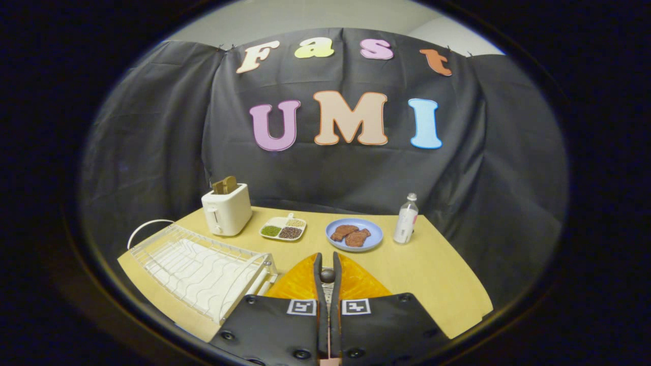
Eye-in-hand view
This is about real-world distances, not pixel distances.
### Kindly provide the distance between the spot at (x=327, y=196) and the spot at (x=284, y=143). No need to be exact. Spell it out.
Four hundred five millimetres

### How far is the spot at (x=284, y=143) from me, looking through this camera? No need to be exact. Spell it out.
Eight hundred thirty-six millimetres

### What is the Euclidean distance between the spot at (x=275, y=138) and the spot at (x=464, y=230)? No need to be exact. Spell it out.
One thousand two hundred sixty millimetres

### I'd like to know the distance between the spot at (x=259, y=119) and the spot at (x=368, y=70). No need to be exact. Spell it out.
Six hundred ninety millimetres

